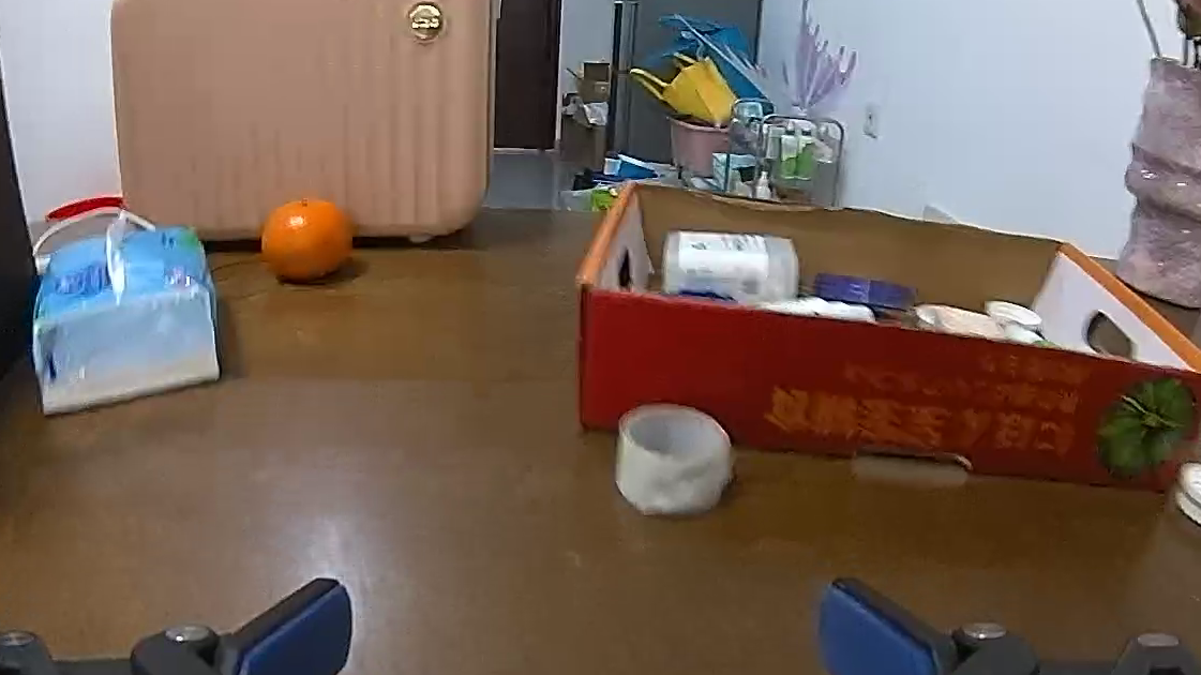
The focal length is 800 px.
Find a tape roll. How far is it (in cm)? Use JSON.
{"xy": [673, 451], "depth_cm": 32.9}
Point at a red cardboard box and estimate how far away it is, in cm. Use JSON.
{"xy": [1071, 413], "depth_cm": 32.4}
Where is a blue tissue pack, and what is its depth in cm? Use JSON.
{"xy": [124, 311], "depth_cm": 35.0}
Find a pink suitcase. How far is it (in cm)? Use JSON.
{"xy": [303, 59], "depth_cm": 51.6}
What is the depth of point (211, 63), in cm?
50.7
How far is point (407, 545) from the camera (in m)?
0.287
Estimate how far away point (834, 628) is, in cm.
12.9
